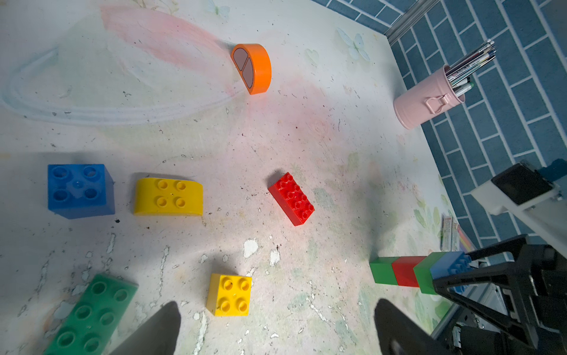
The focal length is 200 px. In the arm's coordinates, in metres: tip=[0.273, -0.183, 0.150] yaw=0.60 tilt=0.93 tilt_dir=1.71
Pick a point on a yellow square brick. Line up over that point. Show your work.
Yellow square brick: pixel (230, 295)
Where the gripper would land: (219, 285)
Gap right in the picture ~ 0.010 m
Gap up in the picture ~ -0.008 m
Picture right, in the arm's axes = (cos(yaw), sin(yaw)) = (cos(0.60), sin(0.60)) = (0.825, 0.565)
Picture up, in the arm's axes = (-sin(yaw), cos(yaw)) = (-0.565, 0.825)
Move = gap right * picture right + gap up * picture up = 0.010 * (0.825, 0.565) + (-0.008) * (-0.565, 0.825) = (0.013, -0.001) m
New position = tip + move = (0.273, -0.183) + (0.013, -0.001) = (0.286, -0.184) m
Distance to move = sqrt(0.013**2 + (-0.001)**2) = 0.013 m
Already lined up (within 0.02 m)? 0.013 < 0.02, so yes
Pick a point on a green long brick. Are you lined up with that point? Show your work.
Green long brick: pixel (92, 314)
Where the gripper would land: (219, 285)
Gap right in the picture ~ -0.088 m
Gap up in the picture ~ -0.015 m
Picture right, in the arm's axes = (cos(yaw), sin(yaw)) = (cos(0.60), sin(0.60)) = (0.825, 0.565)
Picture up, in the arm's axes = (-sin(yaw), cos(yaw)) = (-0.565, 0.825)
Move = gap right * picture right + gap up * picture up = -0.088 * (0.825, 0.565) + (-0.015) * (-0.565, 0.825) = (-0.064, -0.062) m
New position = tip + move = (0.273, -0.183) + (-0.064, -0.062) = (0.209, -0.245) m
Distance to move = sqrt((-0.064)**2 + (-0.062)**2) = 0.089 m
Lined up (within 0.02 m)? 0.089 >= 0.02, so no
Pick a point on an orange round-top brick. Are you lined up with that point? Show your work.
Orange round-top brick: pixel (255, 67)
Where the gripper would land: (219, 285)
Gap right in the picture ~ 0.026 m
Gap up in the picture ~ 0.255 m
Picture right, in the arm's axes = (cos(yaw), sin(yaw)) = (cos(0.60), sin(0.60)) = (0.825, 0.565)
Picture up, in the arm's axes = (-sin(yaw), cos(yaw)) = (-0.565, 0.825)
Move = gap right * picture right + gap up * picture up = 0.026 * (0.825, 0.565) + 0.255 * (-0.565, 0.825) = (-0.123, 0.225) m
New position = tip + move = (0.273, -0.183) + (-0.123, 0.225) = (0.150, 0.042) m
Distance to move = sqrt((-0.123)**2 + 0.225**2) = 0.256 m
Lined up (within 0.02 m)? 0.256 >= 0.02, so no
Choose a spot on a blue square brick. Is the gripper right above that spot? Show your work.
Blue square brick: pixel (79, 190)
Where the gripper would land: (219, 285)
Gap right in the picture ~ -0.110 m
Gap up in the picture ~ 0.066 m
Picture right, in the arm's axes = (cos(yaw), sin(yaw)) = (cos(0.60), sin(0.60)) = (0.825, 0.565)
Picture up, in the arm's axes = (-sin(yaw), cos(yaw)) = (-0.565, 0.825)
Move = gap right * picture right + gap up * picture up = -0.110 * (0.825, 0.565) + 0.066 * (-0.565, 0.825) = (-0.128, -0.008) m
New position = tip + move = (0.273, -0.183) + (-0.128, -0.008) = (0.145, -0.191) m
Distance to move = sqrt((-0.128)**2 + (-0.008)**2) = 0.128 m
Lined up (within 0.02 m)? 0.128 >= 0.02, so no
